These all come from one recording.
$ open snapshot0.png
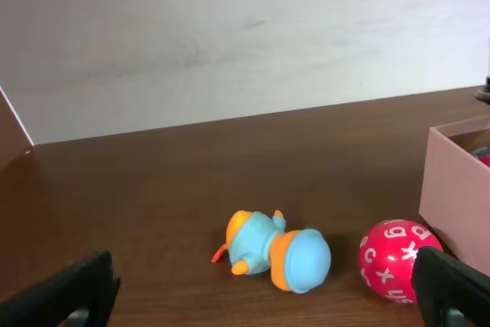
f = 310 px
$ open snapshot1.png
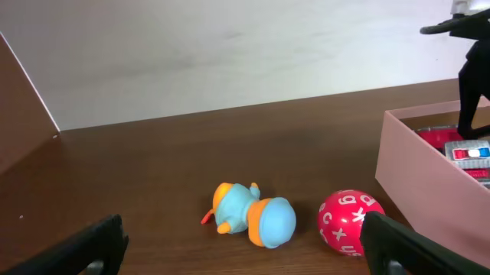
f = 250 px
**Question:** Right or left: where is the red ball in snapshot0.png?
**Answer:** right

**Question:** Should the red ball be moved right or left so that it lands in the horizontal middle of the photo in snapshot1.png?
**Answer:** left

